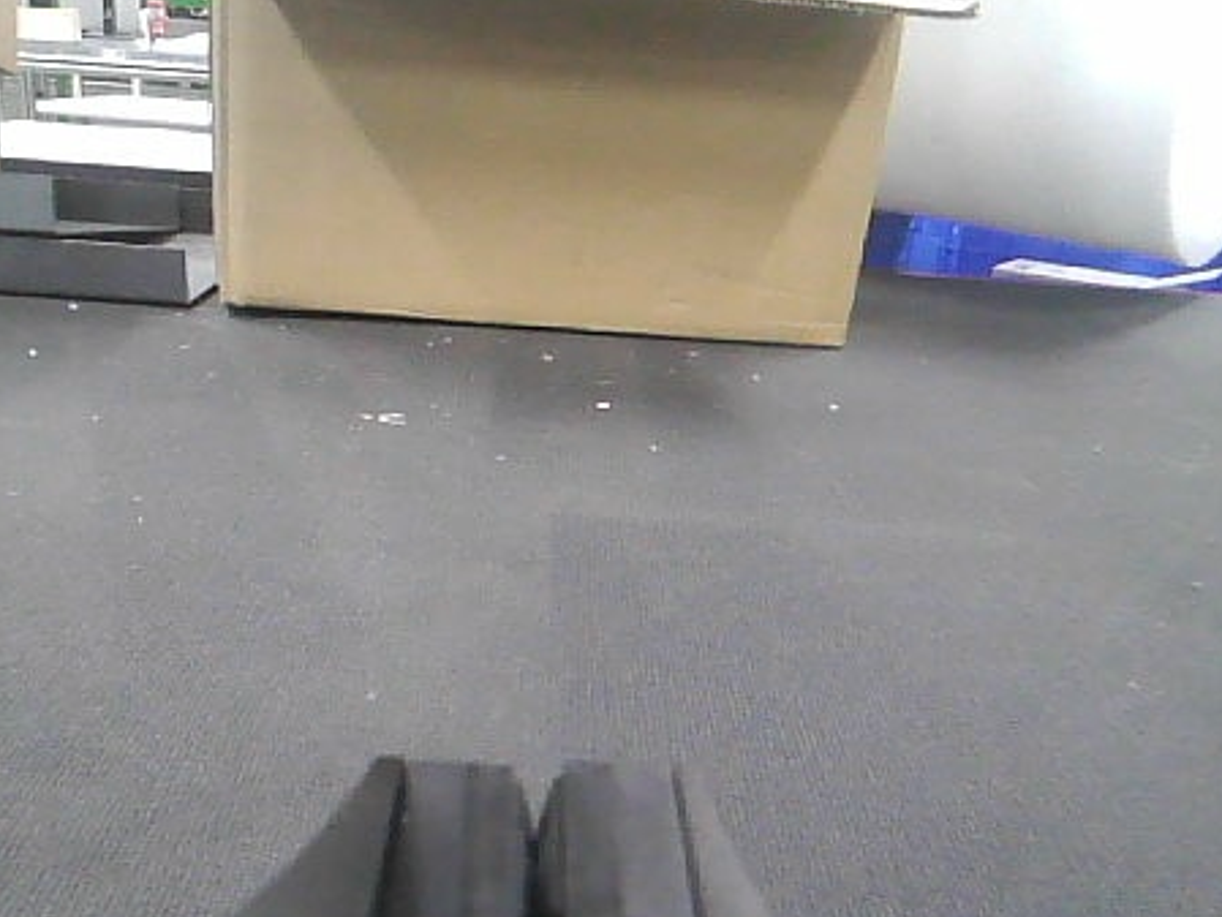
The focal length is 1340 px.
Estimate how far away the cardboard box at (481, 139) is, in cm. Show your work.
Real size: about 43.6 cm
Edge pixels: (220, 123), (877, 164)
Apparent size = sqrt((877 - 220)^2 + (164 - 123)^2) = 658 px
Depth = focal length * real size / apparent size = 1340 * 43.6 / 658 = 88.8 cm
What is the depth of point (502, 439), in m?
0.700
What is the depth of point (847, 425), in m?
0.770
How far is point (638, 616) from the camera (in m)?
0.508
